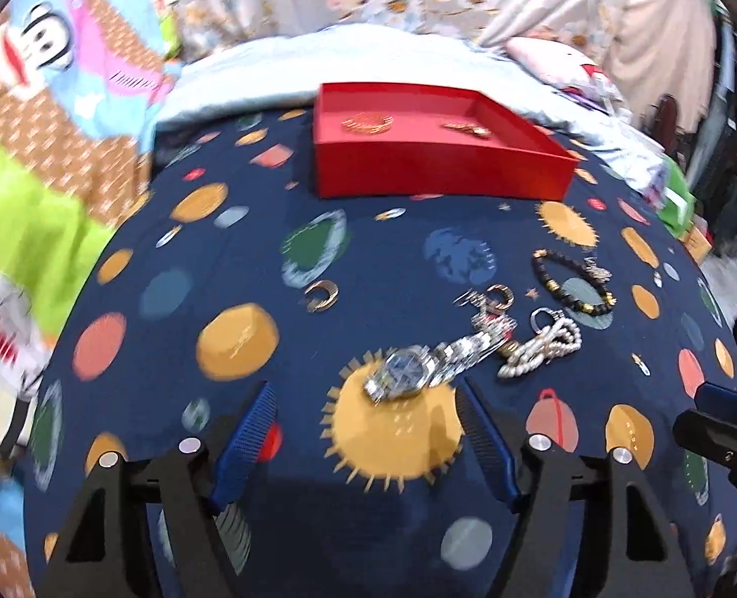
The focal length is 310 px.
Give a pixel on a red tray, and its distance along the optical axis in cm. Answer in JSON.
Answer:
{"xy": [439, 169], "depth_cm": 22.6}

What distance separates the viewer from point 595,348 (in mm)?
161

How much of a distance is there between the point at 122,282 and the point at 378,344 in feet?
0.64

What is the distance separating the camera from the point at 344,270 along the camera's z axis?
19.2 cm

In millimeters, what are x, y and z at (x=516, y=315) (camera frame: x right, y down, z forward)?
(92, 10, 176)

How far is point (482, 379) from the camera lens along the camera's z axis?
150 mm

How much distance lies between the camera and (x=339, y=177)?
0.22m

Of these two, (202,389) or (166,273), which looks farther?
(166,273)

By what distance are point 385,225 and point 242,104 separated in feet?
1.10

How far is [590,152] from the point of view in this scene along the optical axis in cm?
40.3

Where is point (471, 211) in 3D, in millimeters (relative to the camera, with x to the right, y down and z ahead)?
(85, -72, 237)

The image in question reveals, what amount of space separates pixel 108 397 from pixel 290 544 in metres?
0.13

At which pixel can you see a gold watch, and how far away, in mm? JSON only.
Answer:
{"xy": [467, 130], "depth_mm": 350}

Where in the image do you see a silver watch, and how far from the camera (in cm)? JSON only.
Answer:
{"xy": [407, 372], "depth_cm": 14.3}

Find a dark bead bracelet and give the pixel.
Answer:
[573, 282]

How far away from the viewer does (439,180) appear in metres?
0.23

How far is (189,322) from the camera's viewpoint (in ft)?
0.53

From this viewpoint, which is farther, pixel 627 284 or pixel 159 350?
pixel 627 284

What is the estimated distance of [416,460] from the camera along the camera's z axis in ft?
0.41

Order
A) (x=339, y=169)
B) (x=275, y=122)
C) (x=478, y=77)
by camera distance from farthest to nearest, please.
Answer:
1. (x=478, y=77)
2. (x=275, y=122)
3. (x=339, y=169)

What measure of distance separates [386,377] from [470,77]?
68.2 centimetres

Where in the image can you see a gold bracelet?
(367, 122)

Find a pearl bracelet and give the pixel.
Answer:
(540, 350)
